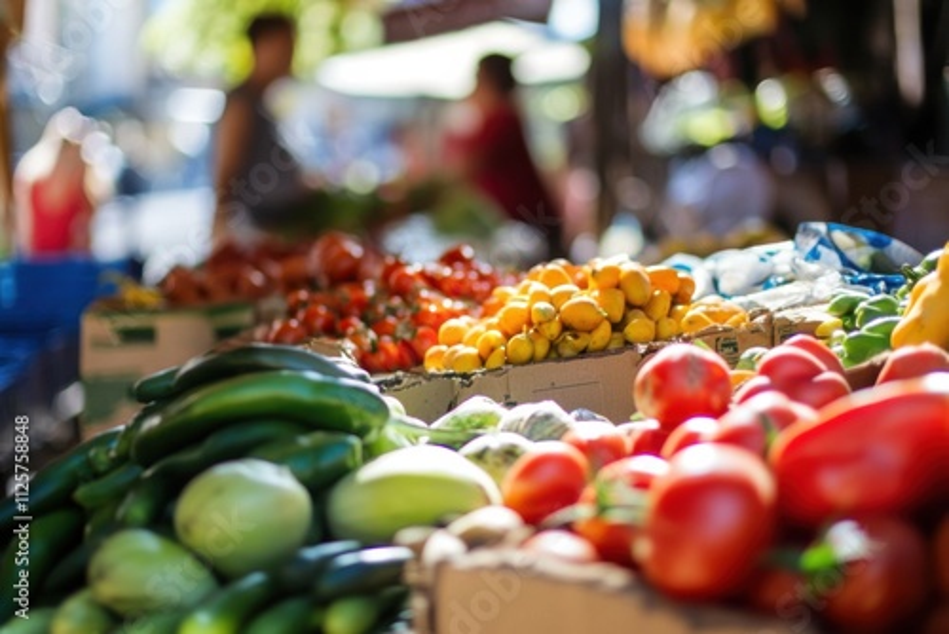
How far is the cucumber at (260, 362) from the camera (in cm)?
205.5
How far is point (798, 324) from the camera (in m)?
3.04
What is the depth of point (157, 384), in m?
2.17
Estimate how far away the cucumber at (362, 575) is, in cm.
161.1
